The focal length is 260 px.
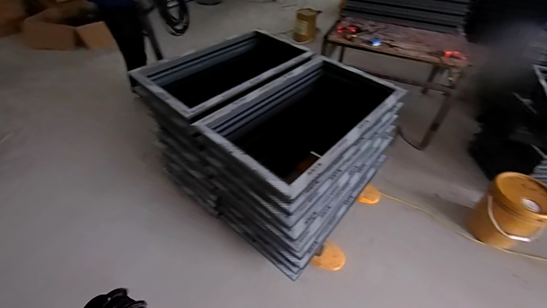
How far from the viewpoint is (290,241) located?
3.399 ft

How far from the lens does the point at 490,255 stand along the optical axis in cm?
151.3

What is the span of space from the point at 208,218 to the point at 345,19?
5.925 ft

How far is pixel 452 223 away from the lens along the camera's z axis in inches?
63.70

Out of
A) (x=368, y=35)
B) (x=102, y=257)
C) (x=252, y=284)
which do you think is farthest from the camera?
(x=368, y=35)

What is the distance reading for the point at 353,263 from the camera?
1465 millimetres

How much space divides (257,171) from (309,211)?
0.28 m

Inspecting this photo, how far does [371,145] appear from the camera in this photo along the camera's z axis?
1271 millimetres

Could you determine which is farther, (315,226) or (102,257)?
(102,257)

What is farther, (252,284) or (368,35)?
(368,35)

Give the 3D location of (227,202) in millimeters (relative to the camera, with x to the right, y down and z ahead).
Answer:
(-237, 249, 1366)

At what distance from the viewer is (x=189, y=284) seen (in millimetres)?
1315

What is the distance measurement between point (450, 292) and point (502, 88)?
4.866ft

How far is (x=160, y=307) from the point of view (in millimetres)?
1216

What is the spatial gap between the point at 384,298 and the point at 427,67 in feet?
6.98

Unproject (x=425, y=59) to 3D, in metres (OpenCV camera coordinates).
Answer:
(0.950, -0.592, 1.623)

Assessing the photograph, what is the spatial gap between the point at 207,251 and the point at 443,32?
221.4 cm

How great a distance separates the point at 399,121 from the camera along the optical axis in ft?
7.25

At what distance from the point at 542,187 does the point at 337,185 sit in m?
1.19

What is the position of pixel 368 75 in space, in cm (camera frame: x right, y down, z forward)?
(52.2, -43.3, 143.7)

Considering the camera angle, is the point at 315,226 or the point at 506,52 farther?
the point at 506,52

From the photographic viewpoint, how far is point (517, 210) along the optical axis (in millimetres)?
1271

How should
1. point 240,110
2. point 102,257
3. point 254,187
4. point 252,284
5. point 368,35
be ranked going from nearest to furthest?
point 254,187
point 240,110
point 252,284
point 102,257
point 368,35
